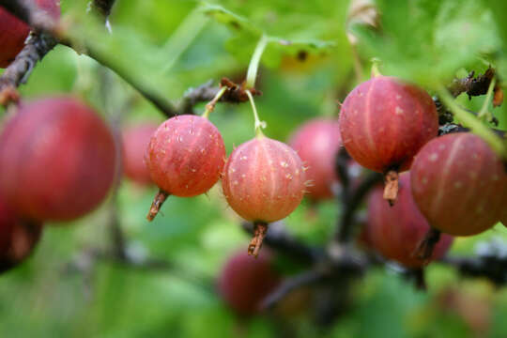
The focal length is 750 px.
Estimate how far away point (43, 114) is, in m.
0.124
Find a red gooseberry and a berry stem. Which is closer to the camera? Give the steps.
Red gooseberry: at (387, 126), depth: about 11.5 cm
Berry stem: at (255, 62), depth: about 13.6 cm
Comparison: 11.5 < 13.6
Answer: red gooseberry
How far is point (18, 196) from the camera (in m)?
0.123
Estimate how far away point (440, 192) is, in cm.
11.1
